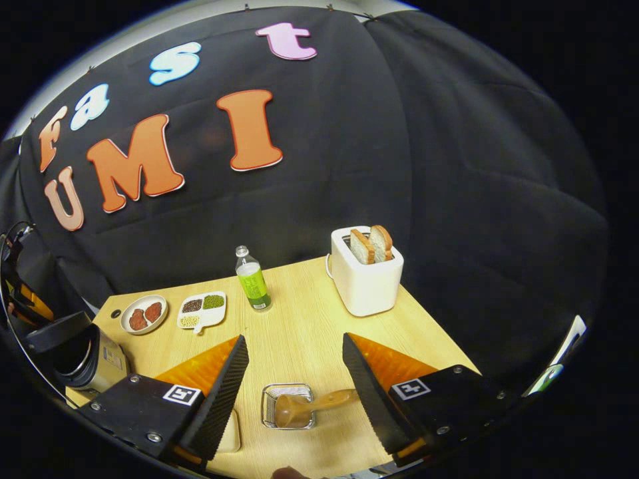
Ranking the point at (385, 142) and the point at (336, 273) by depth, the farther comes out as the point at (385, 142).
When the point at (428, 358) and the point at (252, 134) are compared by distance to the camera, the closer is the point at (428, 358).
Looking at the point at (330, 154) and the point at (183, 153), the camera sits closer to the point at (183, 153).
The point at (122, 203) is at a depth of 48.9 cm.
